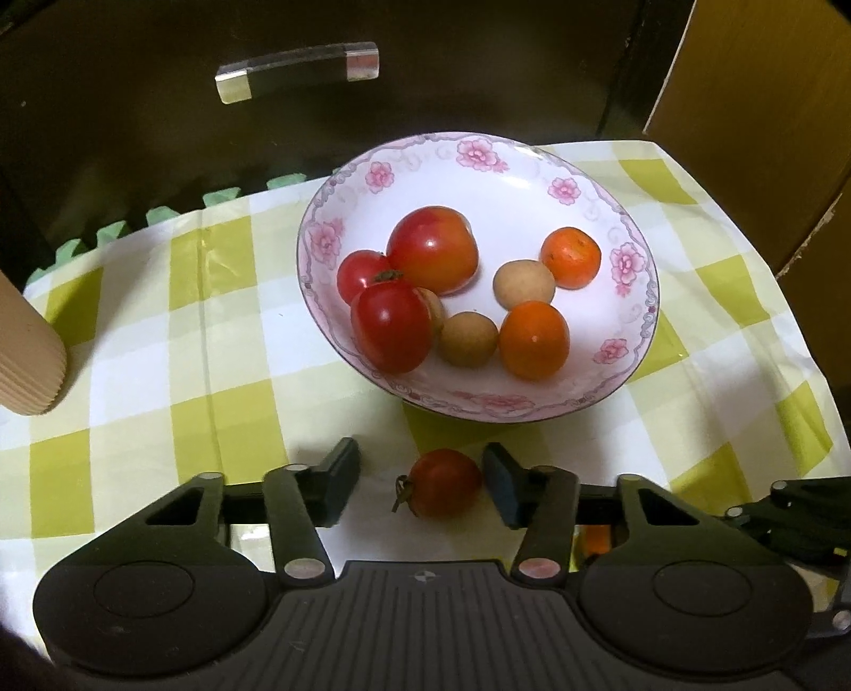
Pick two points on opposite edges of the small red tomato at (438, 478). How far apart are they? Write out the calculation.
Real size ~ 2.7 cm
Edges: (435, 518), (442, 448)
Size in the image = sqrt((442 - 435)**2 + (518 - 448)**2) = 70 px
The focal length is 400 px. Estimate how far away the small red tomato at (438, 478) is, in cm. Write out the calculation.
Distance from the camera = focal length * real size / size in the image = 400 * 2.7 / 70 = 15.4 cm
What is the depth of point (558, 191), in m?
0.22
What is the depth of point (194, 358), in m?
0.18
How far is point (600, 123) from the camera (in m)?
0.26
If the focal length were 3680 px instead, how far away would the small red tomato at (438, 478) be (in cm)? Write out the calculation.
Distance from the camera = focal length * real size / size in the image = 3680 * 2.7 / 70 = 141.9 cm
